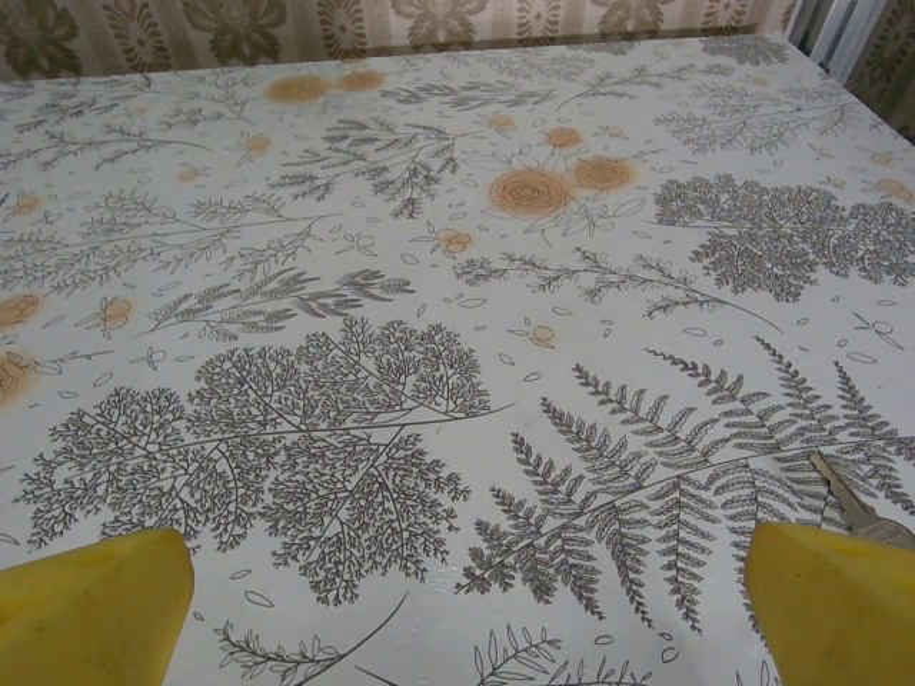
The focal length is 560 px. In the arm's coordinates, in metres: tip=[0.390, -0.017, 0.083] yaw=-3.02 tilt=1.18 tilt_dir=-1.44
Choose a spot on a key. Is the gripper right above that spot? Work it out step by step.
Key: pixel (857, 508)
Spot straight below the gripper: (474, 659)
Error right in the picture ≈ 0.118 m
Error up in the picture ≈ 0.039 m
Picture right, in the arm's axes = (cos(yaw), sin(yaw)) = (cos(-3.02), sin(-3.02)) = (-0.993, -0.121)
Picture up, in the arm's axes = (-sin(yaw), cos(yaw)) = (0.121, -0.993)
Move = error right * picture right + error up * picture up = 0.118 * (-0.993, -0.121) + 0.039 * (0.121, -0.993) = (-0.112, -0.053) m
New position = tip + move = (0.390, -0.017) + (-0.112, -0.053) = (0.278, -0.070) m
Length of the move = sqrt((-0.112)^2 + (-0.053)^2) = 0.124 m
Lined up (within 0.02 m)? 0.124 >= 0.02, so no
